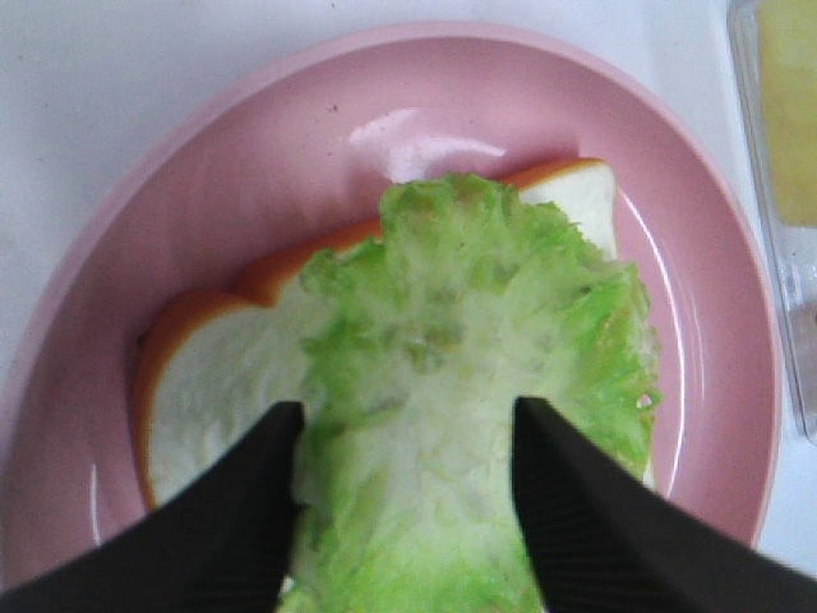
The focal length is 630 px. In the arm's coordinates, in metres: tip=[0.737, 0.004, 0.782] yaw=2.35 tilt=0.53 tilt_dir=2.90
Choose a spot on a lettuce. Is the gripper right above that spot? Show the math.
Lettuce: pixel (483, 303)
Where the gripper would land: (368, 418)
Error right in the image: about 0.032 m
Error up in the image: about 0.024 m
Image right, in the arm's axes = (cos(yaw), sin(yaw)) = (cos(2.35), sin(2.35)) = (-0.703, 0.711)
Image up, in the arm's axes = (-sin(yaw), cos(yaw)) = (-0.711, -0.703)
Move = error right * image right + error up * image up = 0.032 * (-0.703, 0.711) + 0.024 * (-0.711, -0.703) = (-0.040, 0.006) m
Goal = tip + move = (0.737, 0.004) + (-0.040, 0.006) = (0.697, 0.010) m
Length of the move = sqrt((-0.040)^2 + 0.006^2) = 0.040 m
Lined up (within 0.02 m)? 0.040 >= 0.02, so no
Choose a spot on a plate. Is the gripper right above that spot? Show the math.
Plate: pixel (290, 158)
Where the gripper would land: (368, 418)
Error right in the image: about -0.010 m
Error up in the image: about 0.057 m
Image right, in the arm's axes = (cos(yaw), sin(yaw)) = (cos(2.35), sin(2.35)) = (-0.703, 0.711)
Image up, in the arm's axes = (-sin(yaw), cos(yaw)) = (-0.711, -0.703)
Move = error right * image right + error up * image up = -0.010 * (-0.703, 0.711) + 0.057 * (-0.711, -0.703) = (-0.033, -0.047) m
Goal = tip + move = (0.737, 0.004) + (-0.033, -0.047) = (0.704, -0.043) m
Length of the move = sqrt((-0.033)^2 + (-0.047)^2) = 0.057 m
Lined up (within 0.02 m)? 0.057 >= 0.02, so no
